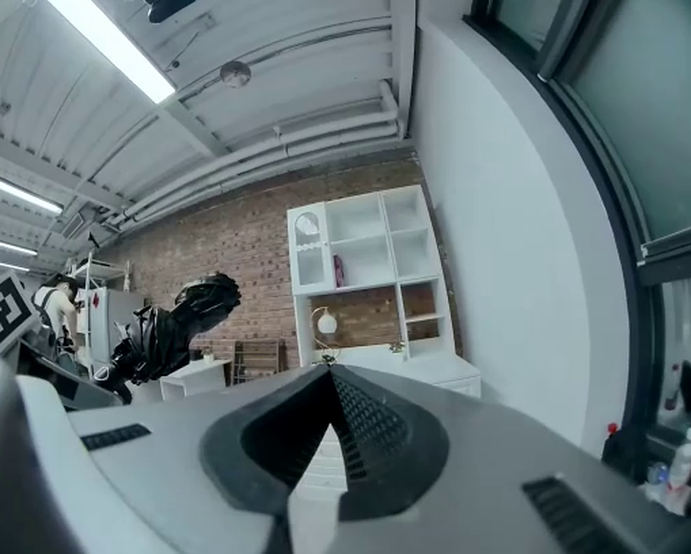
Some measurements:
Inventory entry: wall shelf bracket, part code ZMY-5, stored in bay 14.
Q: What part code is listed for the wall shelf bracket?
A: The part code listed is ZMY-5.
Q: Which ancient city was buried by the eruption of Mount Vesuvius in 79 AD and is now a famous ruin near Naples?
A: Pompeii
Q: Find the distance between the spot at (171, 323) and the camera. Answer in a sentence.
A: Its depth is about 0.22 metres.
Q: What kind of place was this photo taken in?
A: It is an indoor room with a brick wall, white furniture and exposed pipes along the ceiling.
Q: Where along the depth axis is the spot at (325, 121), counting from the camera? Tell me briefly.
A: About 1.73 metres.
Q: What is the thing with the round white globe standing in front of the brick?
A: A lamp
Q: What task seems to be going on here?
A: No clear task can be made out, as the gripper isn't visibly holding anything.
